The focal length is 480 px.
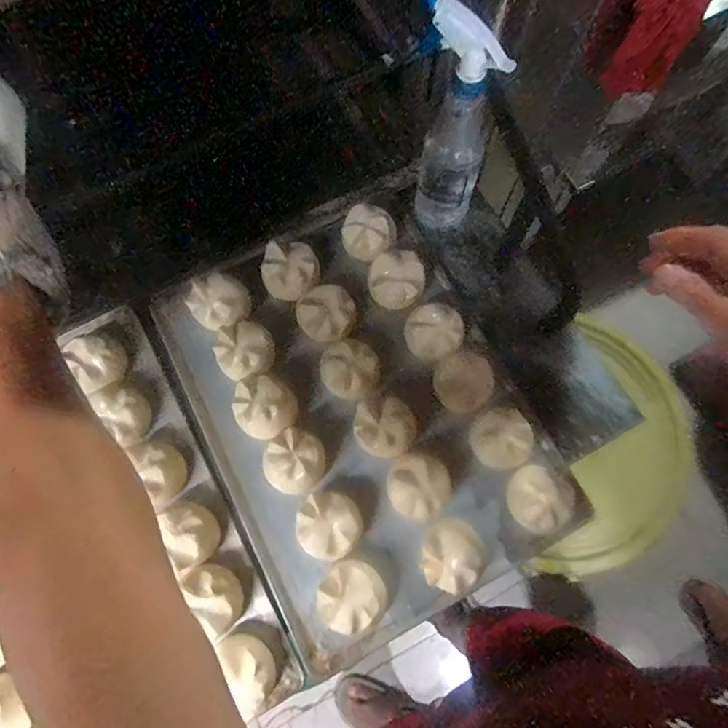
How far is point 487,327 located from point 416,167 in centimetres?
20.6

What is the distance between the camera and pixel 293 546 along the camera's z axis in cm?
50.3

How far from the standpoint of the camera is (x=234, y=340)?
523mm

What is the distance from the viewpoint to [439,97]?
500mm

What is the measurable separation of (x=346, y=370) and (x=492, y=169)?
0.313 m

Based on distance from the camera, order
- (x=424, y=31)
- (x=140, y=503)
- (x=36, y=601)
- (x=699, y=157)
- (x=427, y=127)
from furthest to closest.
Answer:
(x=427, y=127) → (x=424, y=31) → (x=699, y=157) → (x=140, y=503) → (x=36, y=601)

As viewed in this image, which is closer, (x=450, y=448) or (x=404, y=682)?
(x=450, y=448)

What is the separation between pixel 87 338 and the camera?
520 mm

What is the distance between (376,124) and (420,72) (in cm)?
7.9

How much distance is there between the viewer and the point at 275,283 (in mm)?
550

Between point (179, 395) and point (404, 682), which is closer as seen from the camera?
point (179, 395)

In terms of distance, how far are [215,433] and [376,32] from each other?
0.451 m

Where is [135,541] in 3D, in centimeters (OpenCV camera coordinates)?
(-12.6, 9.8, 26.4)

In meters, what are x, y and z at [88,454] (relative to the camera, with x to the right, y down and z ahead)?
(-0.162, 0.053, 0.283)

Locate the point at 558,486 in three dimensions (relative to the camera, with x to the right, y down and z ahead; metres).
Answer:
(0.195, 0.123, 0.485)

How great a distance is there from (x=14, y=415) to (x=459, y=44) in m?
0.442

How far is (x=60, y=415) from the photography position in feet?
0.946

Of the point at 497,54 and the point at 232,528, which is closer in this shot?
the point at 497,54

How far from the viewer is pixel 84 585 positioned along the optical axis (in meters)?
0.226

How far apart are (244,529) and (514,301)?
1.321ft

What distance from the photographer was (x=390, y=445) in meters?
0.494

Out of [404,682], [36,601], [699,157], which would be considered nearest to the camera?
[36,601]

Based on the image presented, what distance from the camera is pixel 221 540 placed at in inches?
19.37
